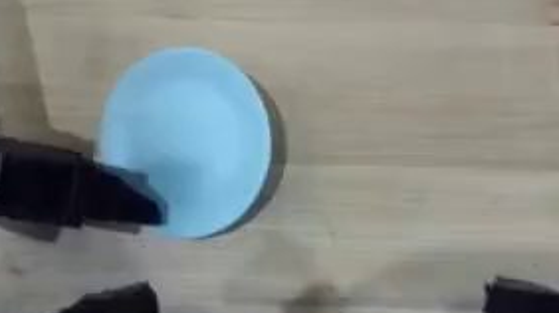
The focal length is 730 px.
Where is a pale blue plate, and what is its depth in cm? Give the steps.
Pixel: (185, 127)
Opposite edges: (130, 67), (250, 207)
Span in the image = √((250 − 130)² + (207 − 67)²) = 184 px
Real span ≈ 11.2 cm
Distance from the camera = focal length × real span ÷ span in the image = 730 × 11.2 ÷ 184 = 44.4 cm
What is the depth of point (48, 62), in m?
0.465
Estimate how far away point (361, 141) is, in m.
0.453
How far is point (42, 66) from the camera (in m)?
0.465
